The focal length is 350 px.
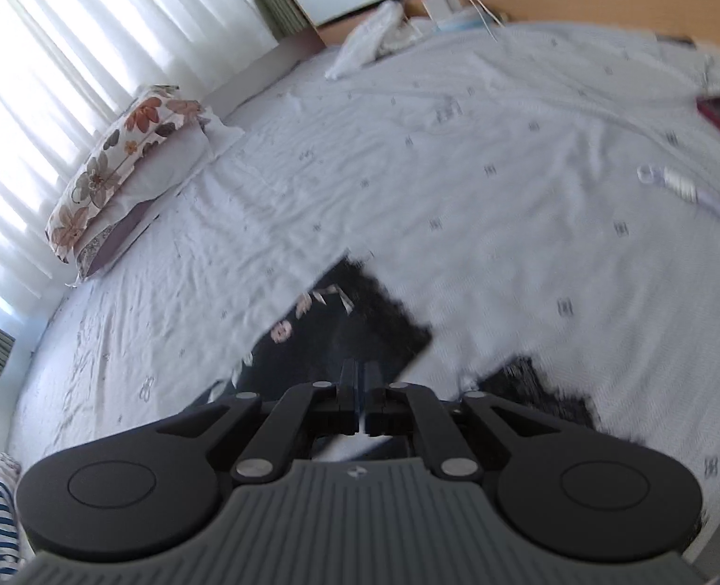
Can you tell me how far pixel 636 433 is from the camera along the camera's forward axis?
0.449 ft

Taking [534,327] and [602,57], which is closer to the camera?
[534,327]

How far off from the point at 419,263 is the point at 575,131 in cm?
21.3

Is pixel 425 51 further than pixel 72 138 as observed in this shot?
No

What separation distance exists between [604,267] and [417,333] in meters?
0.146

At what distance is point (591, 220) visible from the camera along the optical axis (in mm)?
223

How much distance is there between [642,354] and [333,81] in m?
0.905

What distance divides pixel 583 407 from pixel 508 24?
27.89 inches

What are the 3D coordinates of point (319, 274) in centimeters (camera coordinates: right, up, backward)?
(-4.2, 1.8, -36.5)

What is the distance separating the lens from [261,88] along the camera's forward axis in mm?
1371

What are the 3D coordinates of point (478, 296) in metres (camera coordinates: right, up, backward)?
(0.086, -0.003, -0.249)

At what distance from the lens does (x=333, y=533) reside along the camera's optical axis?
0.138ft

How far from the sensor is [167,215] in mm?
896

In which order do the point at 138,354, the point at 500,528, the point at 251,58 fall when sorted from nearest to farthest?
1. the point at 500,528
2. the point at 138,354
3. the point at 251,58

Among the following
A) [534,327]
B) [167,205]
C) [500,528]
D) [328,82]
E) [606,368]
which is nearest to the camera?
[500,528]

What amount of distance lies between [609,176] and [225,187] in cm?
72.6

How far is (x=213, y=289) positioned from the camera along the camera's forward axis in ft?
1.557

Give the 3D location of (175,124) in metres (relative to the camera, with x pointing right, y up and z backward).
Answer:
(-0.574, 0.516, -0.894)

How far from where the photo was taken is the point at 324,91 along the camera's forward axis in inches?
30.44

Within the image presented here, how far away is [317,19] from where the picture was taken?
3.667 ft

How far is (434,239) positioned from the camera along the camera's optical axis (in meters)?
0.305

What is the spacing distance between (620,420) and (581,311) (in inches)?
3.03

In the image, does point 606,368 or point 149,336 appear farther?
point 149,336
